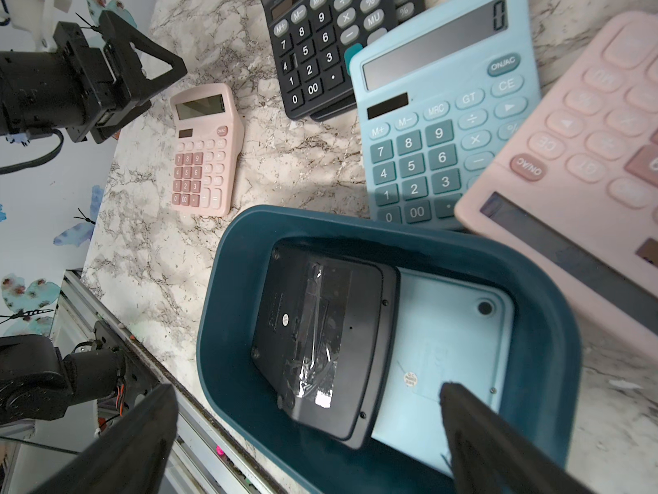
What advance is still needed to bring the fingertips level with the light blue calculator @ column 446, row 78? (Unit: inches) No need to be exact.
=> 7
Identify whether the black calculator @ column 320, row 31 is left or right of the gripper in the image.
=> right
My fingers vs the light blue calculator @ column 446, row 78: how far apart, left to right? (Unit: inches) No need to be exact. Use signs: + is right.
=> 4
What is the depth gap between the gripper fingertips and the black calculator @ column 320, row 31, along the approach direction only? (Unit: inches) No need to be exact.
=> 10
